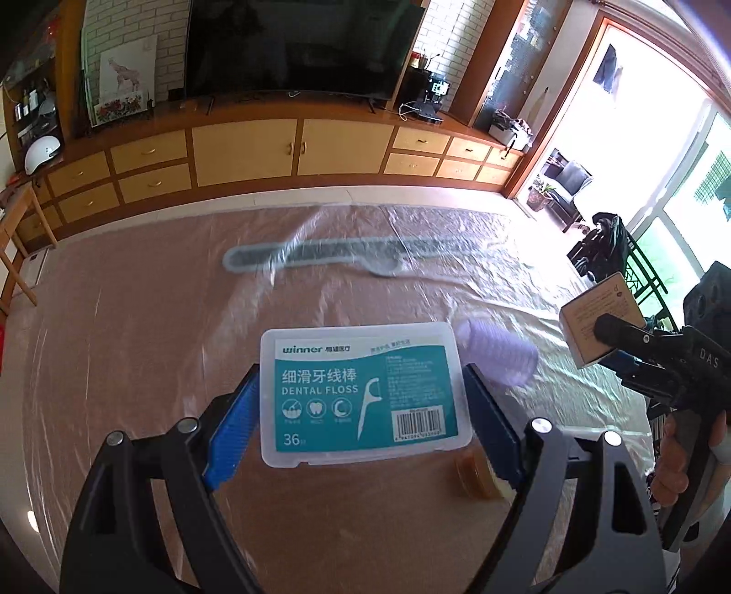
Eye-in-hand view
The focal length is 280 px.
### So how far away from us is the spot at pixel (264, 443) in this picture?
about 8.2 cm

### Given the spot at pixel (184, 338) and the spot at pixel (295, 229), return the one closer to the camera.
the spot at pixel (184, 338)

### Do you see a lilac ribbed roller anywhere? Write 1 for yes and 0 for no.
1

